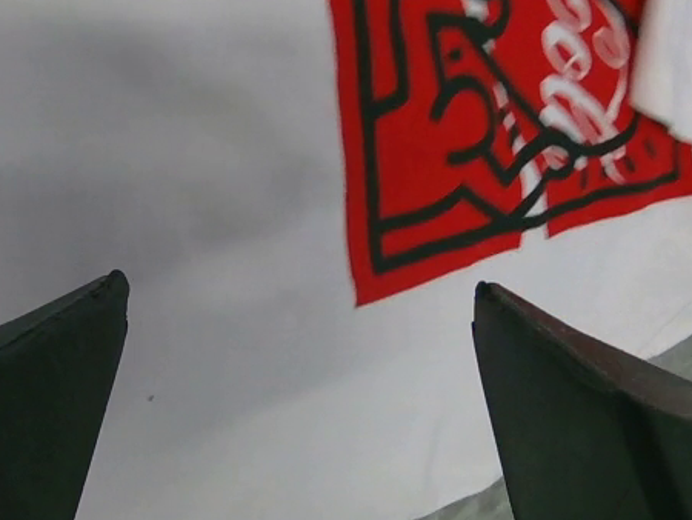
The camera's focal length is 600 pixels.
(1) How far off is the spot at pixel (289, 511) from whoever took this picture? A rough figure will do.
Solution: ~0.26 m
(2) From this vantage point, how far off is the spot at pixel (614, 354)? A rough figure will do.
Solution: ~0.10 m
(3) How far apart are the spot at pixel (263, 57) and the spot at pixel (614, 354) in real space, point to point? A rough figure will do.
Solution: ~0.15 m
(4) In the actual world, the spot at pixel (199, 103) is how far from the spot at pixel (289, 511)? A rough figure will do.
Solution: ~0.17 m
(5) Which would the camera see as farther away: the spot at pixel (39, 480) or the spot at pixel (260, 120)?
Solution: the spot at pixel (260, 120)
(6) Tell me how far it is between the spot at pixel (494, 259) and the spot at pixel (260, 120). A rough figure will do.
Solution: ~0.14 m
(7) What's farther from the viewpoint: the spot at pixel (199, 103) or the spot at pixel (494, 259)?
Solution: the spot at pixel (494, 259)
